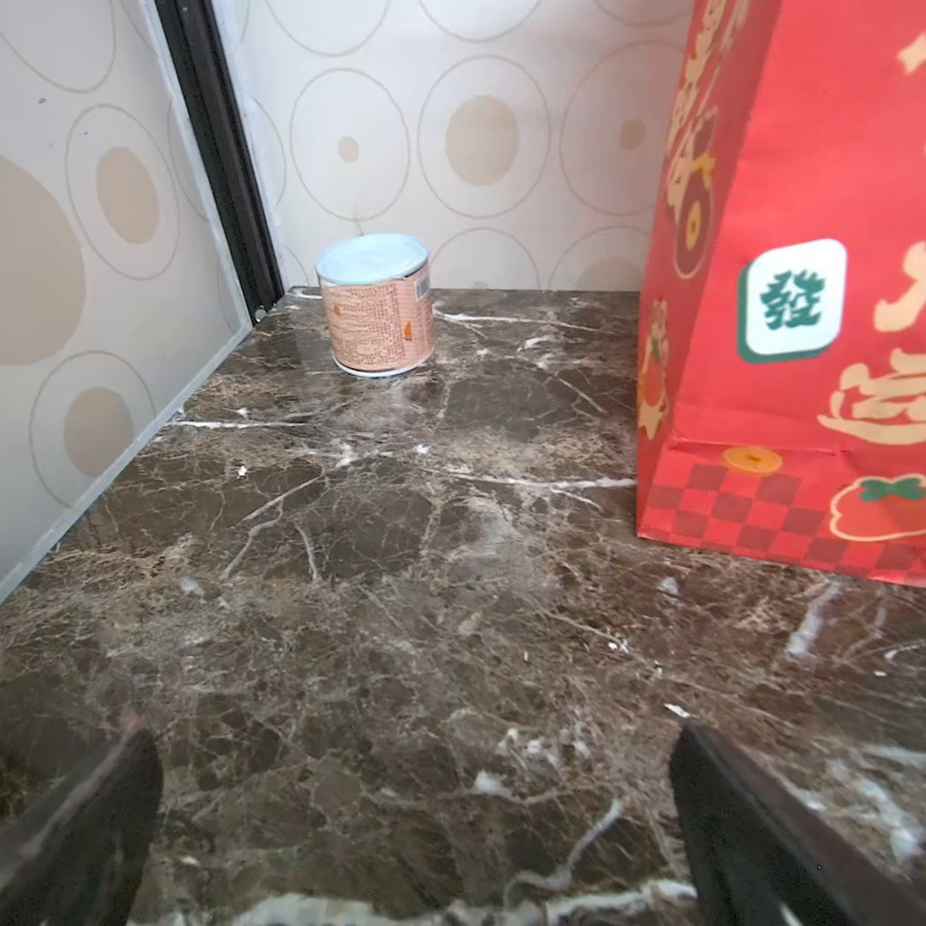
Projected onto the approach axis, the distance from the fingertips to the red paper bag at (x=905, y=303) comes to 0.086 metres.
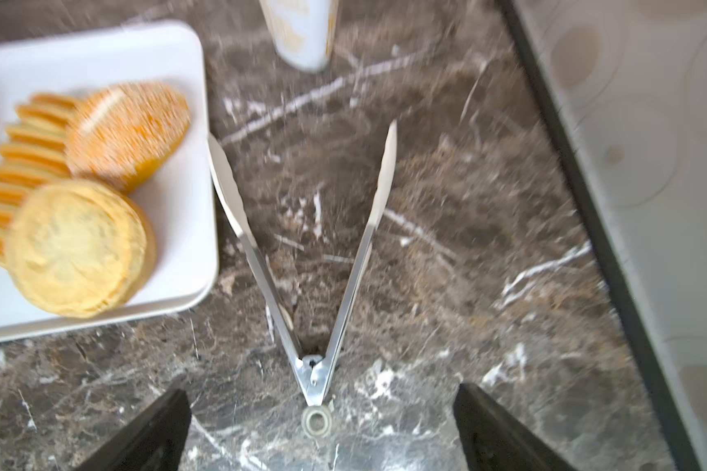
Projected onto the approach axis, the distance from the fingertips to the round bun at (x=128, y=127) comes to 0.171 metres.
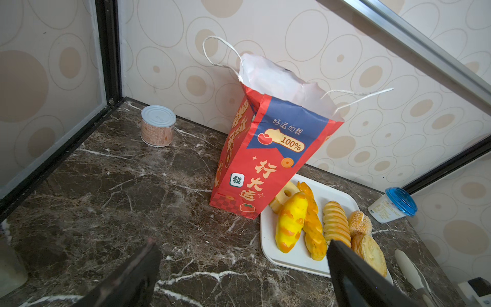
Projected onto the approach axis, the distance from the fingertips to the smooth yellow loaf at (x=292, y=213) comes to 0.213 metres.
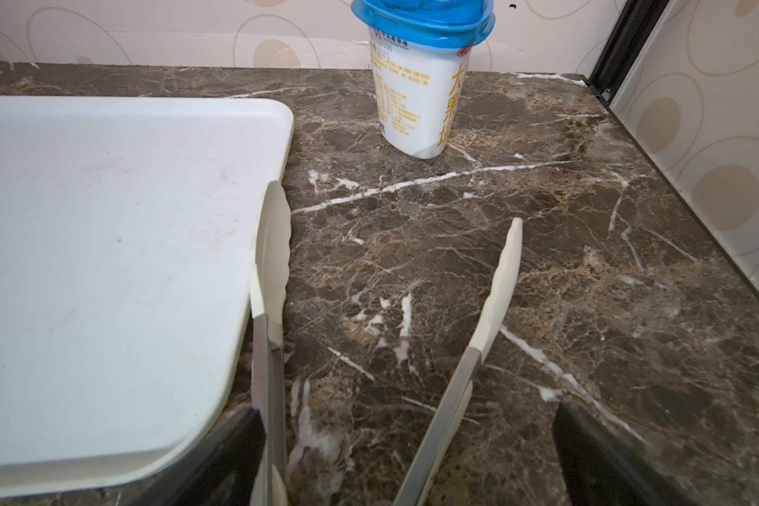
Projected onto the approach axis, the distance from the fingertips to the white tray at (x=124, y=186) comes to 0.157 metres.
